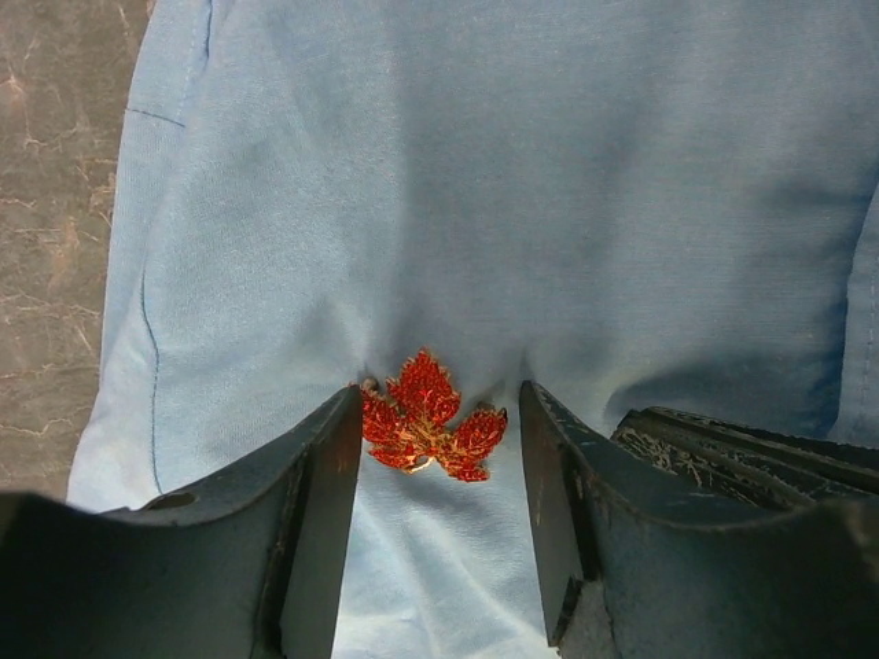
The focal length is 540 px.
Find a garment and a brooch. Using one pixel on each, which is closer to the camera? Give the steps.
Garment: at (550, 206), depth ≈ 12.4 cm
Brooch: at (430, 416), depth ≈ 14.9 cm
Compare the depths: 12.4 < 14.9
Closer to the camera: garment
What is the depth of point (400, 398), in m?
0.150
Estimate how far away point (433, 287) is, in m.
0.137
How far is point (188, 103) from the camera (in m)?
0.130
